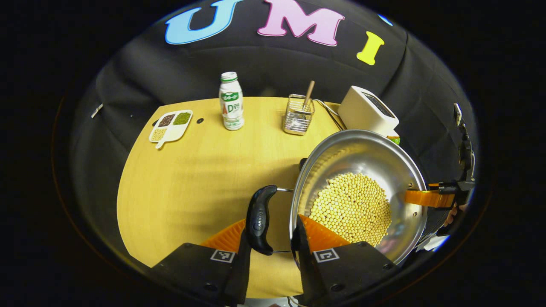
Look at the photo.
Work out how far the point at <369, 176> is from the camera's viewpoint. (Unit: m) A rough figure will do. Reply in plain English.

Looking through the camera, the point at <369, 176> is about 0.22 m away.

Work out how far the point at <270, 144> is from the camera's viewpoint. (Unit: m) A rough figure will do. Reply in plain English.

Looking through the camera, the point at <270, 144> is about 0.39 m away.

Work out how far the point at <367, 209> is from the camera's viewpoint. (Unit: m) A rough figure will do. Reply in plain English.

Looking through the camera, the point at <367, 209> is about 0.18 m away.

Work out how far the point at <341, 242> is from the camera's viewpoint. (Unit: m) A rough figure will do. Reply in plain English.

Looking through the camera, the point at <341, 242> is about 0.07 m away.

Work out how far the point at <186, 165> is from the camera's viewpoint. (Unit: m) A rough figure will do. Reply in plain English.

Looking through the camera, the point at <186, 165> is about 0.32 m away.

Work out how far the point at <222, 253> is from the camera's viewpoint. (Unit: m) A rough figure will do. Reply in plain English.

Looking through the camera, the point at <222, 253> is about 0.06 m away.

